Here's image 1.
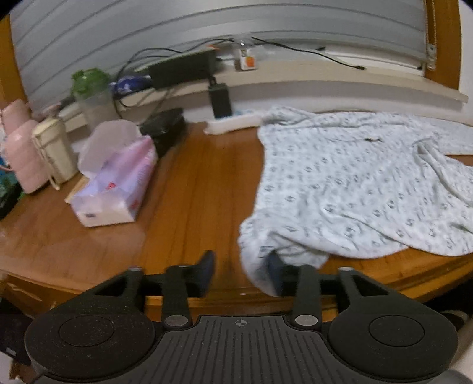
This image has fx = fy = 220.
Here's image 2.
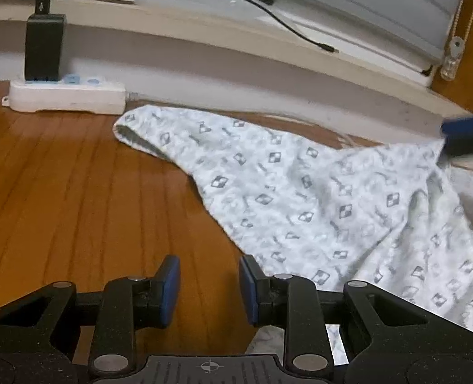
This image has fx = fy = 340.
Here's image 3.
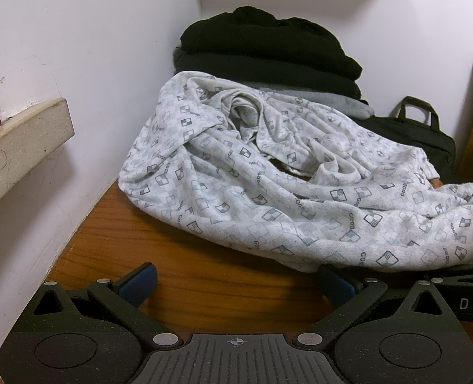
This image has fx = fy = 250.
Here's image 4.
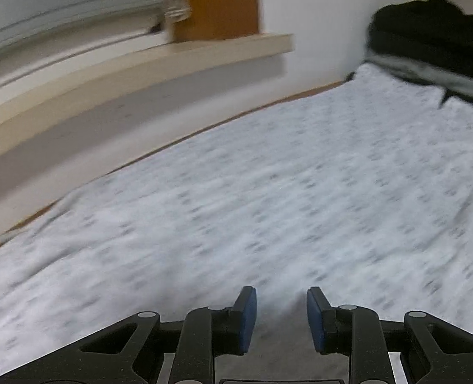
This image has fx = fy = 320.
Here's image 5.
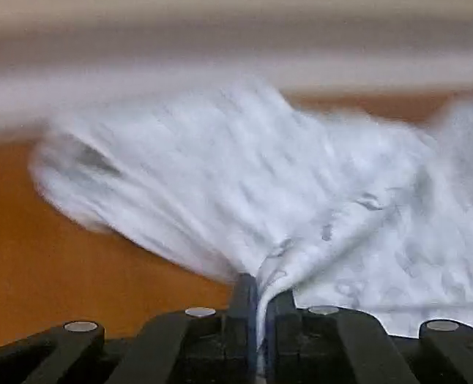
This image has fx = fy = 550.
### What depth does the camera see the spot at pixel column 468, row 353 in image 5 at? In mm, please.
83

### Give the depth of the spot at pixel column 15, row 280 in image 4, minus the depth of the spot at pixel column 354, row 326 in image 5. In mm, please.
93

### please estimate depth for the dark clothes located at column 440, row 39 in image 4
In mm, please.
484

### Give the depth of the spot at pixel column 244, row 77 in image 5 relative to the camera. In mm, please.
445

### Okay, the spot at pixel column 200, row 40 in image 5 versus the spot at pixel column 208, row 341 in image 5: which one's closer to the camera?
spot at pixel column 208, row 341 in image 5

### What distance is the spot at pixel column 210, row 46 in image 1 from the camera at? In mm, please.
400

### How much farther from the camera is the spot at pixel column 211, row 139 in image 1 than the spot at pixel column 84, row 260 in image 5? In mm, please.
151

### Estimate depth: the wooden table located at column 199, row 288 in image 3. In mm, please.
143

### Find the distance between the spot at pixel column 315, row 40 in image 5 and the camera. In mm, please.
449

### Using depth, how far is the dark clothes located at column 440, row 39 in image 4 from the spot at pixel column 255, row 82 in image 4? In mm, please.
395

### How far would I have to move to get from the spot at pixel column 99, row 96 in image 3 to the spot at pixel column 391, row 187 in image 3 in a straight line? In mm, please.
261

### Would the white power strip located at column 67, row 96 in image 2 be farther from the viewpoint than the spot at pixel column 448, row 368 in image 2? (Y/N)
Y

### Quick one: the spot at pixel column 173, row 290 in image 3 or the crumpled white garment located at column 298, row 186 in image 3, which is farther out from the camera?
crumpled white garment located at column 298, row 186 in image 3

